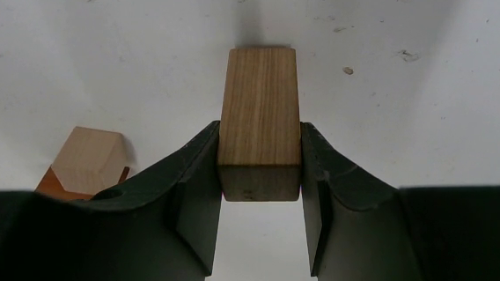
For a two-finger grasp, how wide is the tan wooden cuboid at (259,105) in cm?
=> 2.9 cm
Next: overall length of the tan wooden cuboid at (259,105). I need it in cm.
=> 6.4 cm
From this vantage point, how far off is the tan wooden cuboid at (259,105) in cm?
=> 13.1 cm
